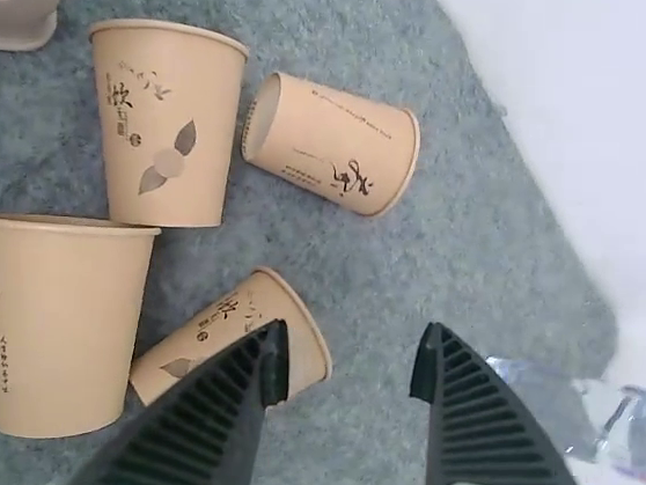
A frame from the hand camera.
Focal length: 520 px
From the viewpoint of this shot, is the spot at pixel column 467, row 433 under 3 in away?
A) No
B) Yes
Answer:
A
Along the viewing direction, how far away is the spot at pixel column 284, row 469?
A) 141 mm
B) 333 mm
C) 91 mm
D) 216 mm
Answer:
B
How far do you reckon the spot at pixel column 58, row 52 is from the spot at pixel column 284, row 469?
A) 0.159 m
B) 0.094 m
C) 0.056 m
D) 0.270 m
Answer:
D
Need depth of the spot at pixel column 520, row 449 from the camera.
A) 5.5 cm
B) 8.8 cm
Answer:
B
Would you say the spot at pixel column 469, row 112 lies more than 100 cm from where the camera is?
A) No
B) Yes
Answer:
A
